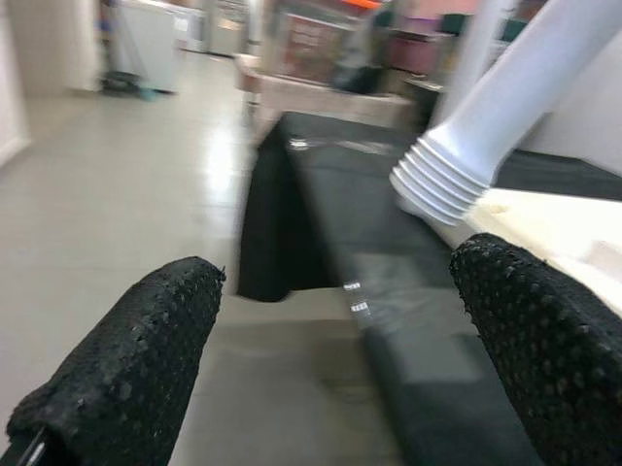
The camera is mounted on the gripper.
ribbed collar (x, y):
(441, 185)
